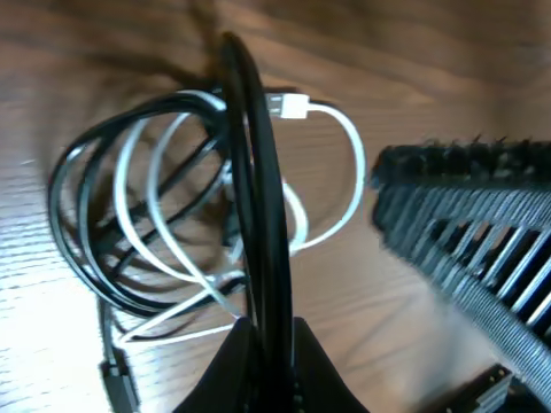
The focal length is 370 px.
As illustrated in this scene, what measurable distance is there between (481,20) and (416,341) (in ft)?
1.003

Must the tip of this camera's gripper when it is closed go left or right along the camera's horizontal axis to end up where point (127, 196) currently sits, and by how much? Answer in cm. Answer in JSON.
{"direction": "left", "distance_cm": 6.9}

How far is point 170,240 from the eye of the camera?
185 millimetres

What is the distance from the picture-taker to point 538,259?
0.306ft

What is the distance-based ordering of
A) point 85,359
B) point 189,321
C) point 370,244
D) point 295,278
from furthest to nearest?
point 370,244
point 295,278
point 189,321
point 85,359

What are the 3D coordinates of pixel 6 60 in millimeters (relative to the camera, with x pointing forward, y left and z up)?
(137, 101, 55)

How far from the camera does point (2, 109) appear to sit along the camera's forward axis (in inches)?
5.56

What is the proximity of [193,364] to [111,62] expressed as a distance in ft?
0.590

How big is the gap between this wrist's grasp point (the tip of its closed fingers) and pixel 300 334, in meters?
0.016

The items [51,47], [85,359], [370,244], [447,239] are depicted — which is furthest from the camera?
[370,244]

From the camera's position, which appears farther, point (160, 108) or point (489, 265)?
point (160, 108)

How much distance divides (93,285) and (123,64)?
0.335ft

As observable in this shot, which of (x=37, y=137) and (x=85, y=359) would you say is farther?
(x=85, y=359)

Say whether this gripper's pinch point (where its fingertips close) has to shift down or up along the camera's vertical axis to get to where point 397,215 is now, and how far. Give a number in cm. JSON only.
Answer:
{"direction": "up", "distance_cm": 3.1}

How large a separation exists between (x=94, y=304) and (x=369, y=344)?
249 millimetres

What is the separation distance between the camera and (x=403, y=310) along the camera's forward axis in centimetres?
35.7

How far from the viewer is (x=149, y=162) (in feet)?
0.588

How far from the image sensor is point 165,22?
0.537ft

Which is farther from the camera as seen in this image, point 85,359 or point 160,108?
point 85,359

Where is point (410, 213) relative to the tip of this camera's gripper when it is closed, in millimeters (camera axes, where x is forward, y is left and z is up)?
(5, -38, 32)

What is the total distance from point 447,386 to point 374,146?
0.384 m

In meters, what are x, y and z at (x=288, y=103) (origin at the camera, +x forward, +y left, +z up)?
(0.205, -0.007, 0.056)

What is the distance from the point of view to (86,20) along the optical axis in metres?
0.147

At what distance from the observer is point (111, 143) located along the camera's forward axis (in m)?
0.161

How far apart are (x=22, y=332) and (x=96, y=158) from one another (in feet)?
0.295

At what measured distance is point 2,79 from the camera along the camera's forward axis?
0.138 metres

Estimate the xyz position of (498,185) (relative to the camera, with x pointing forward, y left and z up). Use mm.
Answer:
(93, -56, 5)
